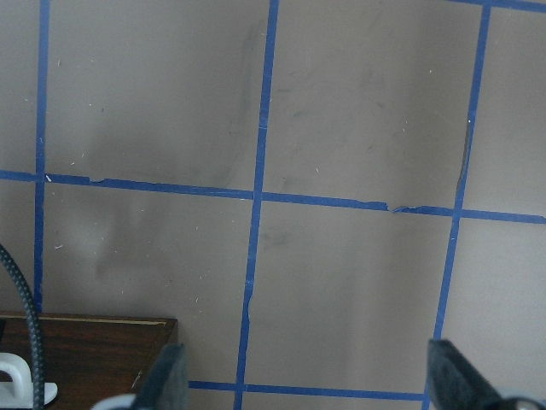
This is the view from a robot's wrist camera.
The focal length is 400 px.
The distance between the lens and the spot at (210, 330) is 47.2 cm.
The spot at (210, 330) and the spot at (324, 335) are 13.8 cm apart.
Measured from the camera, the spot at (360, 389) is 49.1 cm away.
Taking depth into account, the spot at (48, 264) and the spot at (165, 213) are 14.8 cm apart.
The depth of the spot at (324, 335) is 47.9 cm.
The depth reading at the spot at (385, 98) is 44.3 cm.
